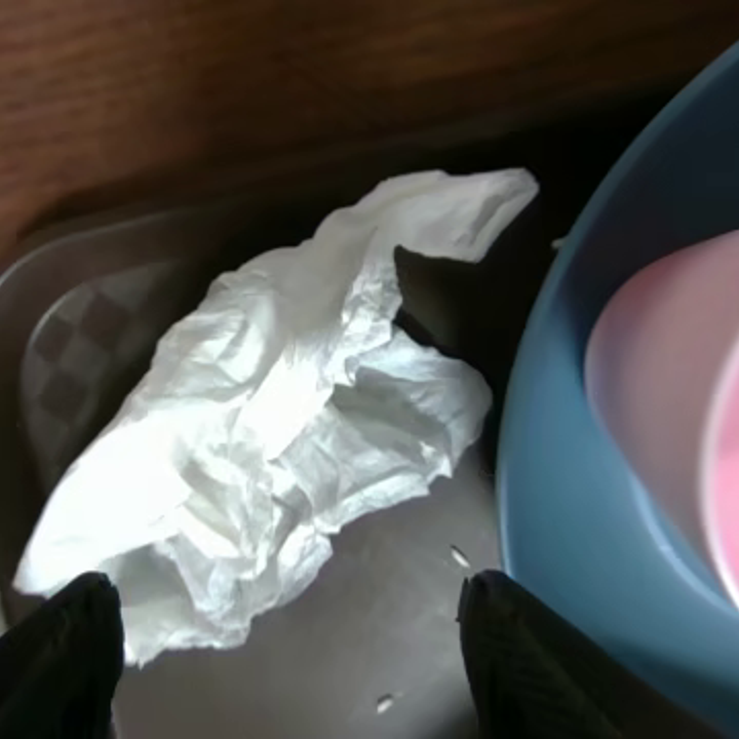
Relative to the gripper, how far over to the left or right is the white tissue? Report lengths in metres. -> 0.003 metres to the right
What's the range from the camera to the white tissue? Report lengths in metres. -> 0.158 metres
